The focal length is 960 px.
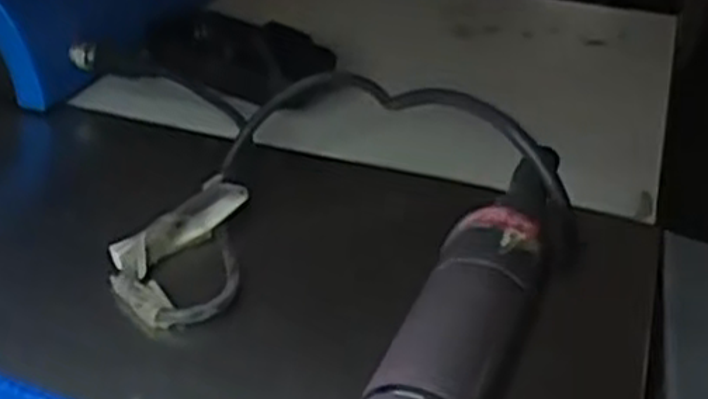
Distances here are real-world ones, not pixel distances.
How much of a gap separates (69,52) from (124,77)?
3.1 centimetres

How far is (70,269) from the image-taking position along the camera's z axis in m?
0.363

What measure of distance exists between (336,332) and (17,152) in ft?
0.665

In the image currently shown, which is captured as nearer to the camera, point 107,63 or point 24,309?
point 24,309

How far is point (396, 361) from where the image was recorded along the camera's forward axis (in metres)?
0.201

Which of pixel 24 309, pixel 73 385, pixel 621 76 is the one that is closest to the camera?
pixel 73 385

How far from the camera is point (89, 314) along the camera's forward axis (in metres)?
0.344

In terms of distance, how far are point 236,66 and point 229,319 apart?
0.607ft

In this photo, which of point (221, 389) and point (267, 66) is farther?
point (267, 66)

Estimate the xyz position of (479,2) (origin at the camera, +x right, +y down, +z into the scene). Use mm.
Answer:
(82, -130, 631)

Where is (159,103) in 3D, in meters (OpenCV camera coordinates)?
(-0.101, -0.050, 0.490)

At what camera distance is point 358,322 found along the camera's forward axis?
1.167ft

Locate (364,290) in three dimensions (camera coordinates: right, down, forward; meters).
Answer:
(0.004, 0.035, 0.377)

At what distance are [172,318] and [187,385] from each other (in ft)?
0.095

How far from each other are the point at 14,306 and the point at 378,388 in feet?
0.642

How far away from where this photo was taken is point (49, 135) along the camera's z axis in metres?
0.485

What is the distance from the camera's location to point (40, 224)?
1.300 feet

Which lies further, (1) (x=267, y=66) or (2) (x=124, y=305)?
(1) (x=267, y=66)

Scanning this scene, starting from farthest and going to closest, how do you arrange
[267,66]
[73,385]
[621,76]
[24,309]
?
[621,76] > [267,66] > [24,309] > [73,385]

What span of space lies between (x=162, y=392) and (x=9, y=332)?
0.063 metres

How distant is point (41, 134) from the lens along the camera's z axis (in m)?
0.480

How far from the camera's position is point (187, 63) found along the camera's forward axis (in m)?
0.516

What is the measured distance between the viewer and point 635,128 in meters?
0.733
